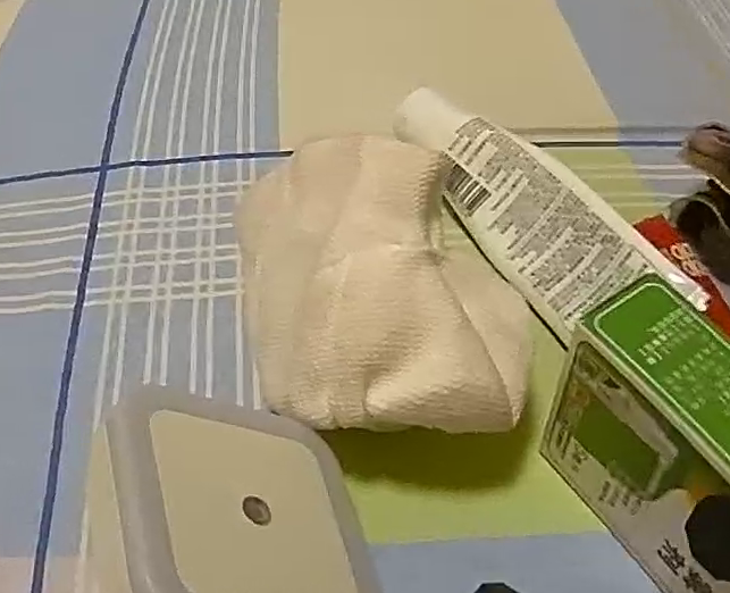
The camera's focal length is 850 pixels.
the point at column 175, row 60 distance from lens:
39 centimeters
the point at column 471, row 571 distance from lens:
22 centimeters
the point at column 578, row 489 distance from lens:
23 centimeters
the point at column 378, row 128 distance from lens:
35 centimeters
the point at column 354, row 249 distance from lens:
22 centimeters
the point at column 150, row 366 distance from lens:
26 centimeters
